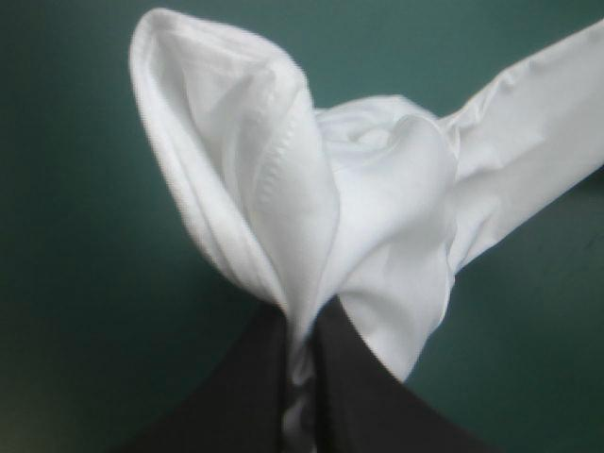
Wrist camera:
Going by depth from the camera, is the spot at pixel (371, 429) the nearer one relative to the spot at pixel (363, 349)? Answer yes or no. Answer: yes
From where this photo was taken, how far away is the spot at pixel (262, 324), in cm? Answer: The camera is 9.7 centimetres from the spot at pixel (262, 324).
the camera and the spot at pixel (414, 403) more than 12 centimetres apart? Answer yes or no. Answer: no
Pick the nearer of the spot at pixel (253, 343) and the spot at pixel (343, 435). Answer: Looks like the spot at pixel (343, 435).
